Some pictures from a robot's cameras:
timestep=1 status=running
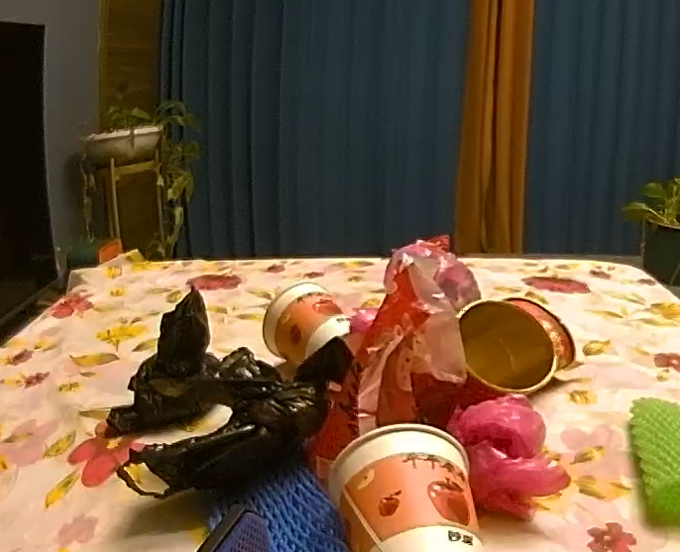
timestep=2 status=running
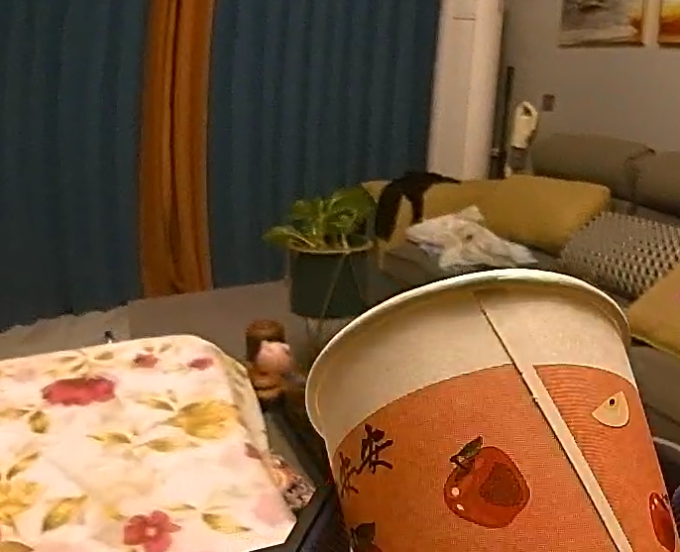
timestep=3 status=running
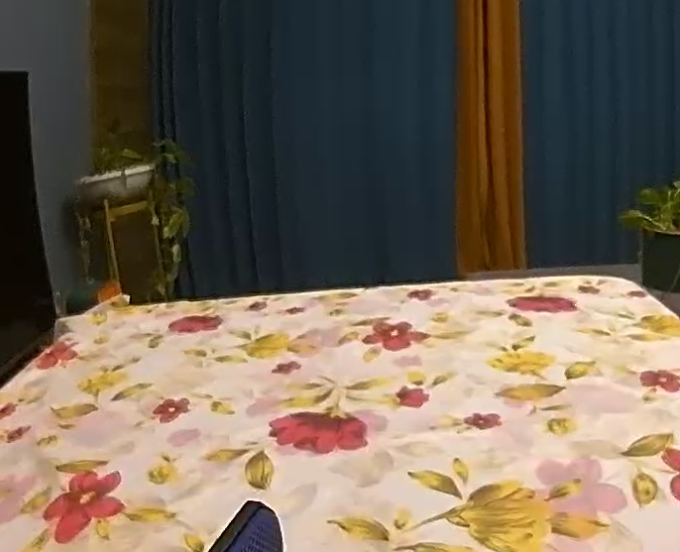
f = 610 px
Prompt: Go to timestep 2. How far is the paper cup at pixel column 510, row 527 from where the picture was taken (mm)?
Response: Roughly 75 millimeters.

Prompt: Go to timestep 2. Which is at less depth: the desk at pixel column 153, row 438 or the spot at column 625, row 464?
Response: That would be the spot at column 625, row 464.

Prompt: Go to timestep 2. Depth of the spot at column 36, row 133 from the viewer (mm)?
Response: Looks like 2716 millimeters.

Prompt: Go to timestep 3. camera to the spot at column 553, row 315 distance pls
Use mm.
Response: Approximately 639 millimeters.

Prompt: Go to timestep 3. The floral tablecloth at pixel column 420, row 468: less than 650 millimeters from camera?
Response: Yes.

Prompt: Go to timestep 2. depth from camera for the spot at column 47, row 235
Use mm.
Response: Roughly 2847 millimeters.

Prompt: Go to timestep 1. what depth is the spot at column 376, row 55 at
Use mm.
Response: 3106 millimeters from the camera.

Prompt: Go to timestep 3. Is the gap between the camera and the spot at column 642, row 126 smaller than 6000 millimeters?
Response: Yes.

